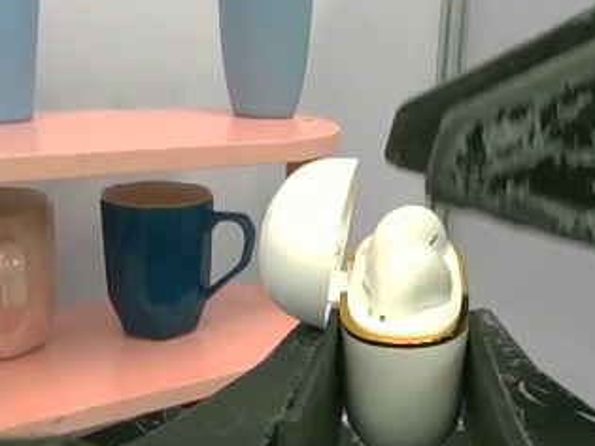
Operator: From where the camera sits, does the surface at (19,138) lie nearer than the surface at (465,127)?
Robot: no
Operator: Less than 200 centimeters between the lens and the surface at (395,97)?
Robot: yes
Operator: Depth to the surface at (221,19), please. Roughly is fine.
Robot: From where the picture was taken, the surface at (221,19) is about 61 centimeters away.
